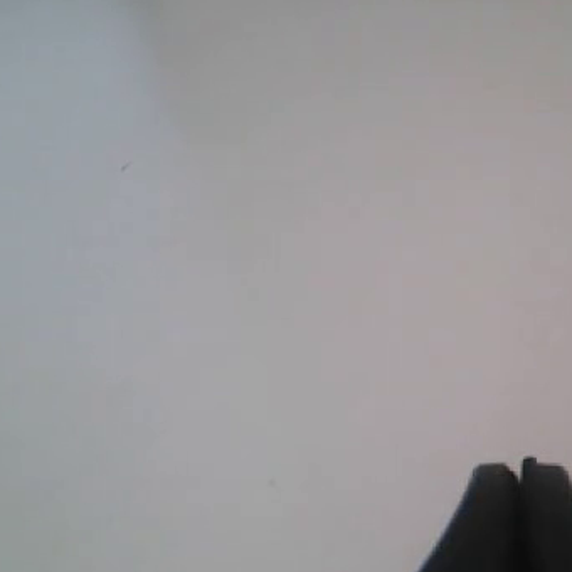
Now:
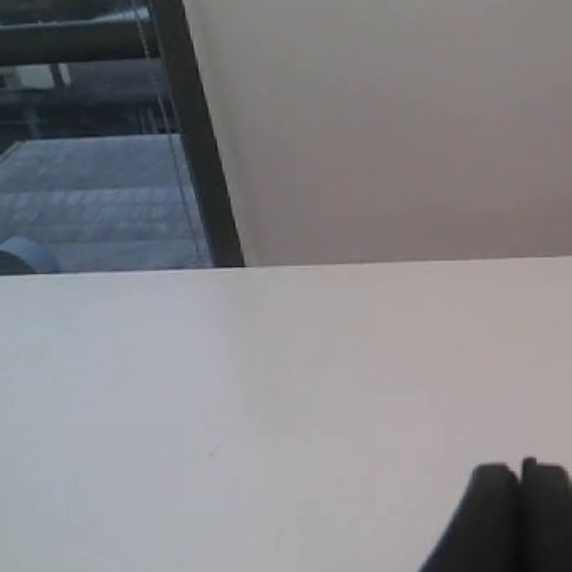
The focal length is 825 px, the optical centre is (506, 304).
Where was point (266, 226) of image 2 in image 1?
out of view
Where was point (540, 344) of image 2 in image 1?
[483, 56]
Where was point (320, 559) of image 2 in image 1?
[249, 276]
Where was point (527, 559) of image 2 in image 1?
on the gripper
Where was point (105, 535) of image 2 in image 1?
[11, 258]
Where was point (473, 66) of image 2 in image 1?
out of view
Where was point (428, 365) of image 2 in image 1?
[359, 81]
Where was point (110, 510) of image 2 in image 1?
[14, 233]
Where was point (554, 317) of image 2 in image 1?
[498, 28]
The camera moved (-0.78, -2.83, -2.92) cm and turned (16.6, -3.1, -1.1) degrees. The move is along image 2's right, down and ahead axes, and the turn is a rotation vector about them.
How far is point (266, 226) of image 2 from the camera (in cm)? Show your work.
Same point in image 1: out of view, so can't triangulate
Depth ≈ 78.0 cm
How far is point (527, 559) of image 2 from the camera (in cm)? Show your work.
Same point in image 1: it moves with the camera, so can't triangulate
Depth ≈ 9.1 cm
